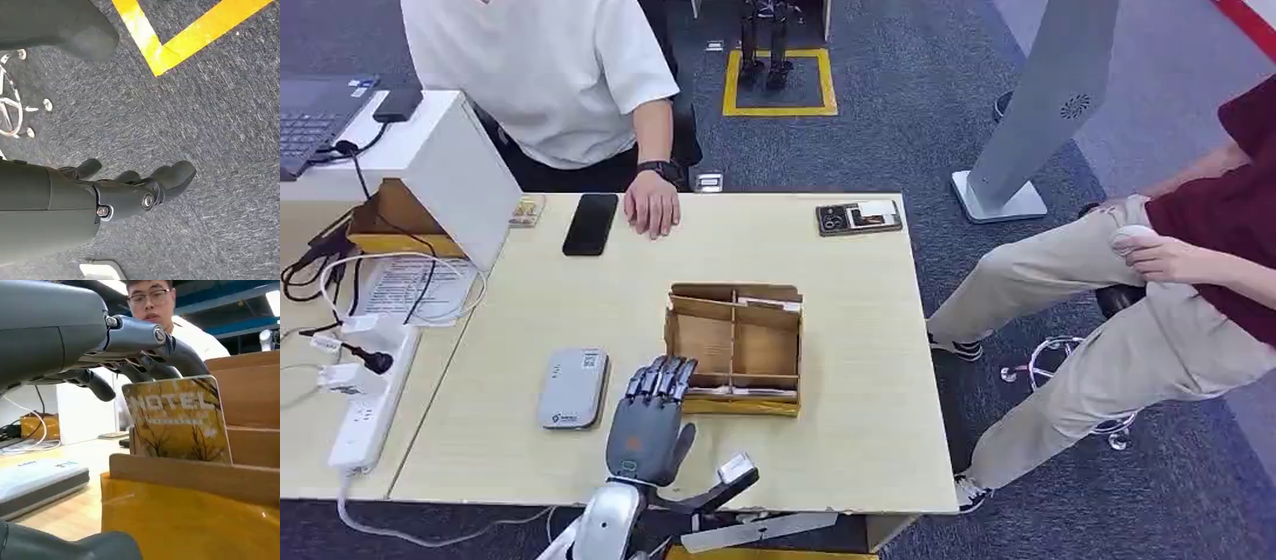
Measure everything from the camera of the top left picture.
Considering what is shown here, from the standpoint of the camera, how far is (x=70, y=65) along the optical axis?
0.806 m

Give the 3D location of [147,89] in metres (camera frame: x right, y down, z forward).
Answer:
(0.020, -0.139, 0.698)

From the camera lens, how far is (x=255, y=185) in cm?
64.5

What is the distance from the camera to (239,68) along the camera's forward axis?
563 millimetres

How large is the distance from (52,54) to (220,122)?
1.898 feet

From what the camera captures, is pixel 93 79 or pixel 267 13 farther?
pixel 93 79

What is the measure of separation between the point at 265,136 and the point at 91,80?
1.679 feet

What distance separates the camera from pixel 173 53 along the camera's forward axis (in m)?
0.626

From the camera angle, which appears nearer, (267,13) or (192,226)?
(267,13)

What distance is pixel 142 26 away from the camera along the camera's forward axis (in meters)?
0.640

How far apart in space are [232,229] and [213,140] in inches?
10.67

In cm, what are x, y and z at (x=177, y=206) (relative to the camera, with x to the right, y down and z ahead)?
(11.4, 20.9, 79.7)

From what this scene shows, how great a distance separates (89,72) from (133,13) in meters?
0.226

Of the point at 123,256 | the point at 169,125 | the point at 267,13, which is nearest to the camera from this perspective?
the point at 267,13

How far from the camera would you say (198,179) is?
2.369 feet

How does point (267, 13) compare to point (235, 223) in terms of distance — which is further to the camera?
point (235, 223)

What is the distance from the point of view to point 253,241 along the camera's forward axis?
70.7 centimetres

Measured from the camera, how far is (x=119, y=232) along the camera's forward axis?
983 mm

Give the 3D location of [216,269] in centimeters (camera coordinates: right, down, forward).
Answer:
(24.1, 41.0, 80.8)

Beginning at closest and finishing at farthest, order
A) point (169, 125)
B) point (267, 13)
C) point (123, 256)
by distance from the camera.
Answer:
point (267, 13)
point (169, 125)
point (123, 256)

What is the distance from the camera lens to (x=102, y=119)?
81.8 cm

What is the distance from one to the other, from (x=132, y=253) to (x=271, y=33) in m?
0.862

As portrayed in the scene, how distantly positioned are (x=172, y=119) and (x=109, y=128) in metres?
0.227
